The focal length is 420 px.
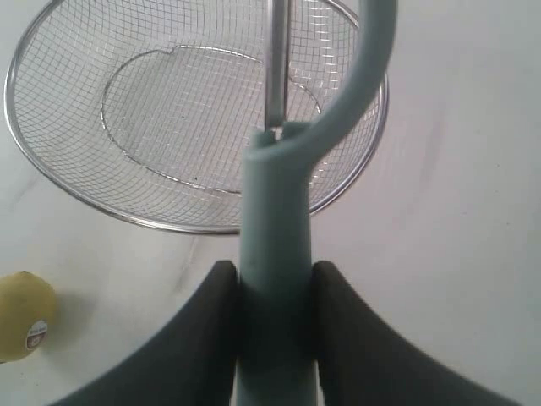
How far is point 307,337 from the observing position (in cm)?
10.8

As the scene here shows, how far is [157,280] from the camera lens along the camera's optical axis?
0.334 meters

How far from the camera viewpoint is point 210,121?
365 millimetres

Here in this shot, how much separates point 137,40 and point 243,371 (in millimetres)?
367

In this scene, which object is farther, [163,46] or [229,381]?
[163,46]

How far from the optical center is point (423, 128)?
0.324 metres

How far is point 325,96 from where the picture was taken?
0.340m

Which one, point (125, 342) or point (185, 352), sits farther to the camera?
point (125, 342)

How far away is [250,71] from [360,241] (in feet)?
0.576

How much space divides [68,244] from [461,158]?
0.328 metres

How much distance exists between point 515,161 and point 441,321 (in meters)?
0.126

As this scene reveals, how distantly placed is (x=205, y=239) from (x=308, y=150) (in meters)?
0.245

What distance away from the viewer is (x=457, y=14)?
13.59 inches

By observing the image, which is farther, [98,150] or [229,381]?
[98,150]

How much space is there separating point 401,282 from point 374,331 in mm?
234

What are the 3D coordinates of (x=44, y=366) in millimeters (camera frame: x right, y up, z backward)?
(-178, -145, -334)

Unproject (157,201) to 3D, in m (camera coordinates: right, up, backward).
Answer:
(-0.094, -0.015, -0.352)

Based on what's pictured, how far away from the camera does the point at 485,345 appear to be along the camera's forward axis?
0.274 meters

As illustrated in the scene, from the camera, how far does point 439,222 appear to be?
30.1 centimetres

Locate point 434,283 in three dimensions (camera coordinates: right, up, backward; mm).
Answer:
(115, -70, -291)

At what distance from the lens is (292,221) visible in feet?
0.349

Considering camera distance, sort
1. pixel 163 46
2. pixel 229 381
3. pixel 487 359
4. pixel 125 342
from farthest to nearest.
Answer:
pixel 163 46
pixel 125 342
pixel 487 359
pixel 229 381

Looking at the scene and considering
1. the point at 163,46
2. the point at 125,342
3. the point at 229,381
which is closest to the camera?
the point at 229,381
